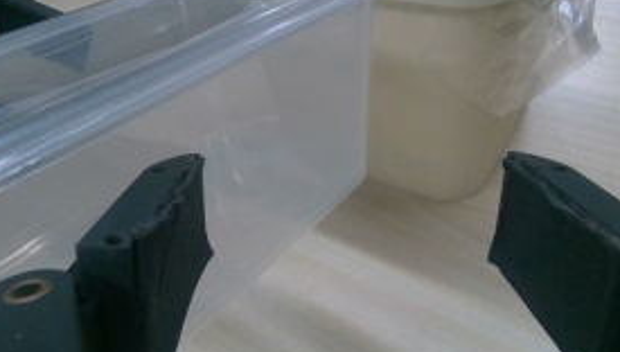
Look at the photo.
distance the thin plastic bag at (553, 14) to the surface at (163, 242) ... 22.3 centimeters
the surface at (163, 242) range from camera ... 7.3 centimeters
distance from camera to the surface at (499, 341) ... 23.7 centimeters
the thin plastic bag at (553, 14) distance to camera ... 22.7 centimeters
